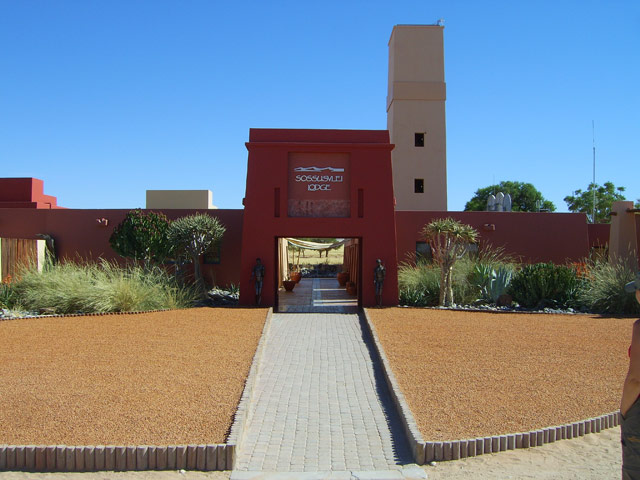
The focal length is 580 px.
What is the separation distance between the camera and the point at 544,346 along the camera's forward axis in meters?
10.9

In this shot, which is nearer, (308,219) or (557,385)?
(557,385)

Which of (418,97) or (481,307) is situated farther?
(418,97)

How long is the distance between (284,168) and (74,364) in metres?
9.39

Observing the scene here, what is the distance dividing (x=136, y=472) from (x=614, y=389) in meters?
6.40

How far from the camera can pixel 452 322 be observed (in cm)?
1364

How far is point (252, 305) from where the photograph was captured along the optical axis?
55.2 feet

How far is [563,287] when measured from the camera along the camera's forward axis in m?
16.7

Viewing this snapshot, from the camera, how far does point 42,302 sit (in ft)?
48.7

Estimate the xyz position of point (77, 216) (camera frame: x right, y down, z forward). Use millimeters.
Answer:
(-8560, -830, 20438)

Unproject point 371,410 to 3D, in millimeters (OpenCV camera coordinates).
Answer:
(689, 2280, 7742)

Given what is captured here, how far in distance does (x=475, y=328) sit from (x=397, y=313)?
8.77 feet

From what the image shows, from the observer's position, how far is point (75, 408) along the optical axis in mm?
6938

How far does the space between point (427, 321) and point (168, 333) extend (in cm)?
597

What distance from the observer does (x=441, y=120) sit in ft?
91.8

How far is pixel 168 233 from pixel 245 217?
2534mm

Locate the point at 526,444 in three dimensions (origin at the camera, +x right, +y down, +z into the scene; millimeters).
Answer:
(2270, 2248, 6363)

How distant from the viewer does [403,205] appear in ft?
90.0

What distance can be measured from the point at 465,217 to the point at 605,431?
14.4m

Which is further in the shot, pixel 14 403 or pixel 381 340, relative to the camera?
pixel 381 340

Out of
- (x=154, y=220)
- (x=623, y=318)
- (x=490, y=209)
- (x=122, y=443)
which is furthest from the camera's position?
(x=490, y=209)

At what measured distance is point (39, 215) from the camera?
20516 millimetres

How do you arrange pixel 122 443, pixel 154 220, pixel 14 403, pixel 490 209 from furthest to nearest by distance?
pixel 490 209, pixel 154 220, pixel 14 403, pixel 122 443
